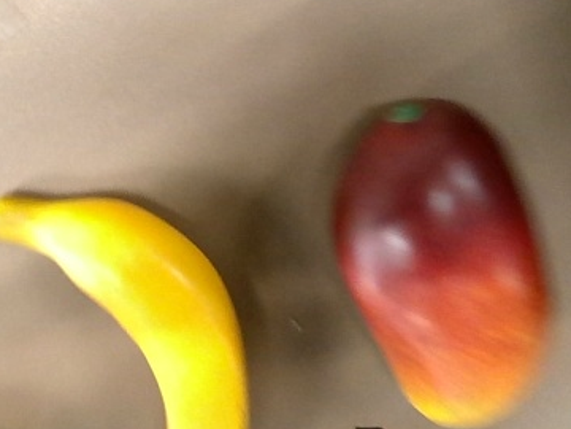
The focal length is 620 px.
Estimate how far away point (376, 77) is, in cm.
21.5
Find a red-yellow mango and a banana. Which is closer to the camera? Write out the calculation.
Red-yellow mango: pixel (441, 261), depth ~ 18.1 cm
Banana: pixel (180, 364), depth ~ 22.3 cm
Depths: 18.1 < 22.3
Closer: red-yellow mango
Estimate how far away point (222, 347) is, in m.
0.224
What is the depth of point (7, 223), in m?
0.225
